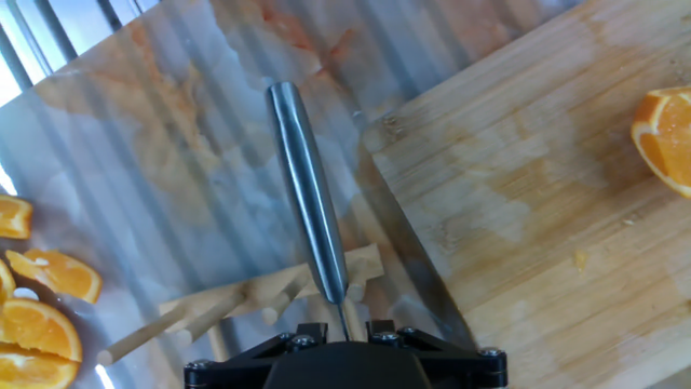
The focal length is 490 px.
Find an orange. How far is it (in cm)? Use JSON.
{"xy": [51, 268], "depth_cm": 32.9}
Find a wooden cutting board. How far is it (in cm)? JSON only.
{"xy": [551, 223], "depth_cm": 31.2}
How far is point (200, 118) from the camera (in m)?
0.345
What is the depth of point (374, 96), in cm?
33.5
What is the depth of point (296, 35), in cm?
33.8
